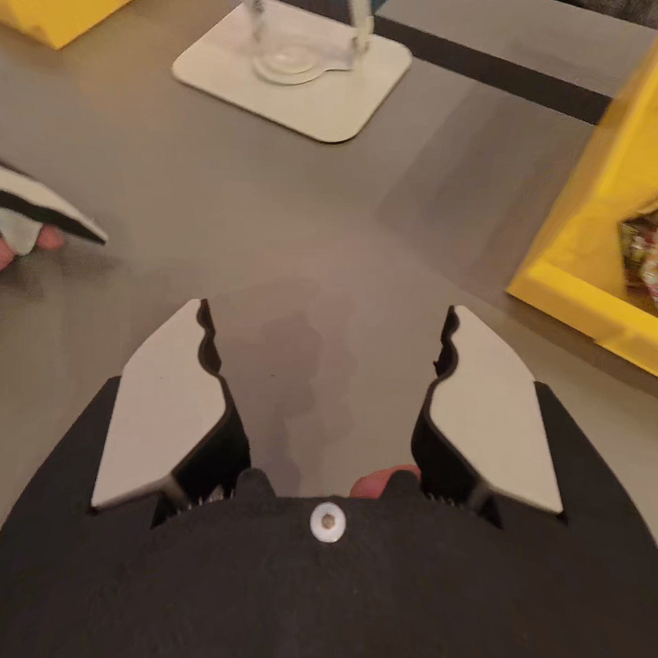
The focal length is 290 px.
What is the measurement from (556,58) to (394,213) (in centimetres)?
27.9

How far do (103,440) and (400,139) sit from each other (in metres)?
0.323

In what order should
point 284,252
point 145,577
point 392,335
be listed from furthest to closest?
1. point 284,252
2. point 392,335
3. point 145,577

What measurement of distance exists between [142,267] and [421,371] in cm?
23.7

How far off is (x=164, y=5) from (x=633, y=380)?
0.625m

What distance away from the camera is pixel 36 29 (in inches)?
12.16

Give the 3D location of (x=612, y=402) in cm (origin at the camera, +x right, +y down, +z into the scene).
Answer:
(19.4, 5.0, 20.2)

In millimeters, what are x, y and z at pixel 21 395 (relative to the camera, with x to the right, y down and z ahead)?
(-218, 47, 207)

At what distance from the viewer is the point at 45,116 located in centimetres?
29.5

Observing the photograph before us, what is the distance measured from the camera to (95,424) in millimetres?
69

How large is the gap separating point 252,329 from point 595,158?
0.249 m

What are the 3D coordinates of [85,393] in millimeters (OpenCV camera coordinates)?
(-173, 45, 208)

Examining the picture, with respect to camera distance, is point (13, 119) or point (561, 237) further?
point (13, 119)

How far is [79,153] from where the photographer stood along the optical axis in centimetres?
27.9

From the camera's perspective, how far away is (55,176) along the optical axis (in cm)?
27.0

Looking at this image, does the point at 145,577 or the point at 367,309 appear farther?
the point at 367,309

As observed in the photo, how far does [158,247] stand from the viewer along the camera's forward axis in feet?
0.804

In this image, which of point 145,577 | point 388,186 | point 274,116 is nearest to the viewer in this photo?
point 145,577

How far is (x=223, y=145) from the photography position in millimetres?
280

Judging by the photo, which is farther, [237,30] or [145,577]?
[237,30]

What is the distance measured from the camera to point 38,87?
0.309 meters

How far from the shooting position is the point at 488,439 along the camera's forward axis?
68 mm

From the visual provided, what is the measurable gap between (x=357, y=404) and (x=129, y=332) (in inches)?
7.08
